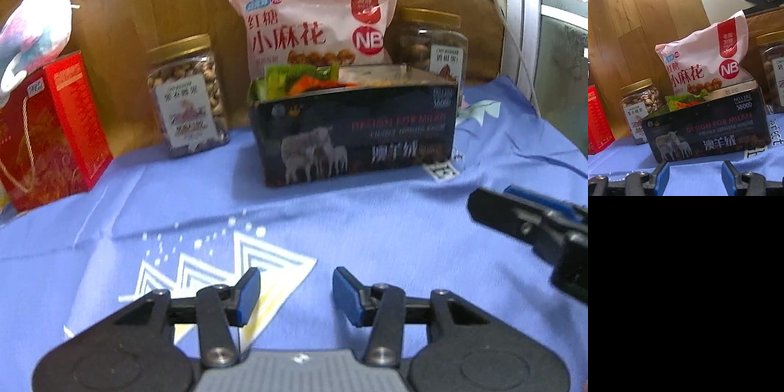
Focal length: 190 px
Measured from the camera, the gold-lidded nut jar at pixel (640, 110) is 0.45 m away.
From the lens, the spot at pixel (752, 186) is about 0.08 m away.
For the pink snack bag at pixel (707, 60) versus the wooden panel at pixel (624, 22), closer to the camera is the pink snack bag.
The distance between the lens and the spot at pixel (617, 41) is 0.53 m.
